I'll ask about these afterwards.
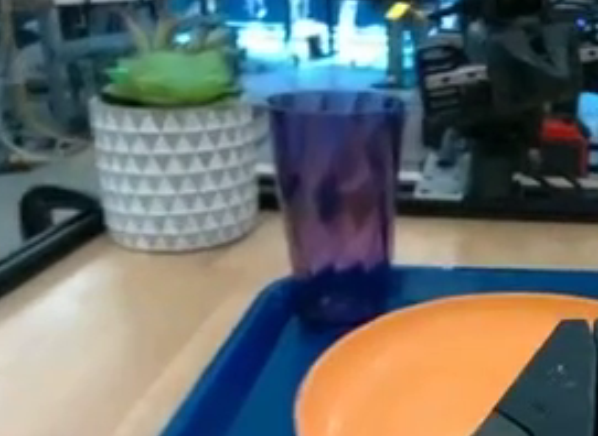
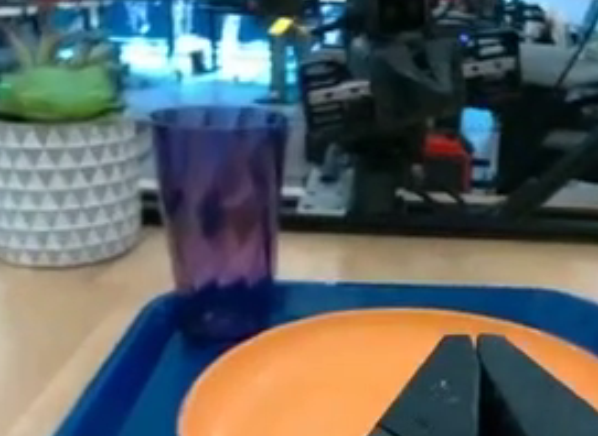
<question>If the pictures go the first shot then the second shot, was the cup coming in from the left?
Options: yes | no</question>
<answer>no</answer>
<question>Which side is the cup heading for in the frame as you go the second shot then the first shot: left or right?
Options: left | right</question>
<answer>right</answer>
